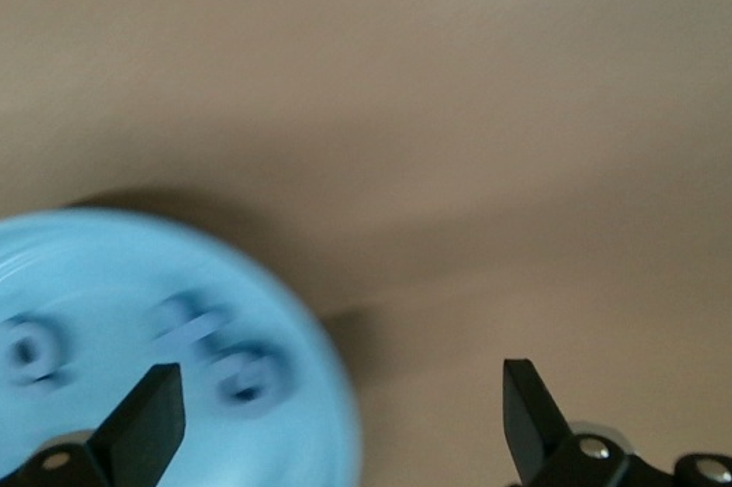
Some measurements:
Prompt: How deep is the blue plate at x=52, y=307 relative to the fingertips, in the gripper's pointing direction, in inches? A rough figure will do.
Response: About 2 inches, forward only.

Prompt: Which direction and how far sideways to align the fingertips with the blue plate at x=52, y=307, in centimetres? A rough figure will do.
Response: I'd say 12 centimetres left.

